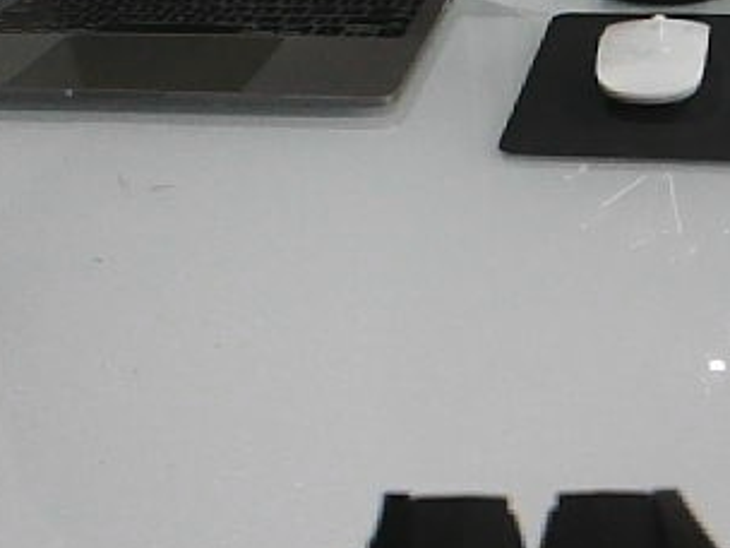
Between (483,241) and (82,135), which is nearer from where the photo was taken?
(483,241)

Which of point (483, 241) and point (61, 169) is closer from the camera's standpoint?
point (483, 241)

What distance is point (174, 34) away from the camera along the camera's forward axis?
2.403 ft

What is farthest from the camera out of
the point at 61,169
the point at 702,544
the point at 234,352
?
the point at 61,169

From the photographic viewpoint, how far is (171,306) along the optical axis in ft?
1.585

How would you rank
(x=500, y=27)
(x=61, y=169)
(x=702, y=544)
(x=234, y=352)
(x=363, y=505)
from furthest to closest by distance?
(x=500, y=27) > (x=61, y=169) > (x=234, y=352) > (x=363, y=505) > (x=702, y=544)

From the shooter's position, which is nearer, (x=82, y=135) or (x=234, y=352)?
(x=234, y=352)

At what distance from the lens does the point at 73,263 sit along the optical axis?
522 millimetres

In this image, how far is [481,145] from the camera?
58.5 centimetres

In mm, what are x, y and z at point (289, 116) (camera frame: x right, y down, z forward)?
(-39, -83, 635)

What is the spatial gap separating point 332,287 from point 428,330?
53 mm

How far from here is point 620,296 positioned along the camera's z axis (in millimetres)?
452

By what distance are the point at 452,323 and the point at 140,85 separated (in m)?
0.292

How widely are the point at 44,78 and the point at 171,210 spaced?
181 mm

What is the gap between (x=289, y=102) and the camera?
639 millimetres

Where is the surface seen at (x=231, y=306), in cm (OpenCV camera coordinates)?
(-5.2, 1.3, 47.8)

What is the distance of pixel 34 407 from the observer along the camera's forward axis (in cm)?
43.4

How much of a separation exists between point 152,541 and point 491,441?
0.358 ft

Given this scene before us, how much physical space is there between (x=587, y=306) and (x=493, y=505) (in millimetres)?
346

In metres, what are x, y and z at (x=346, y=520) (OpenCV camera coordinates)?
(-0.005, 0.075, 0.364)

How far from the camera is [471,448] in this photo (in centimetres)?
38.6

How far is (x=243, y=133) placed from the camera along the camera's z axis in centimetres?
62.2

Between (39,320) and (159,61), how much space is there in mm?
255
